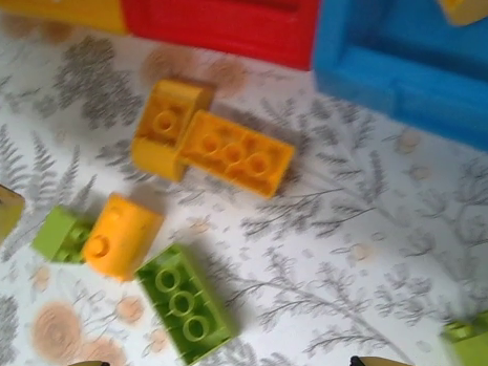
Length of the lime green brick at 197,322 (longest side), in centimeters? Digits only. 6.3
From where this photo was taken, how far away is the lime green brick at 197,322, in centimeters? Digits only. 23.2
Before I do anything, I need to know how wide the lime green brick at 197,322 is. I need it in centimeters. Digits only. 3.4
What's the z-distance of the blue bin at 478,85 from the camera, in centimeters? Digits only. 17.1
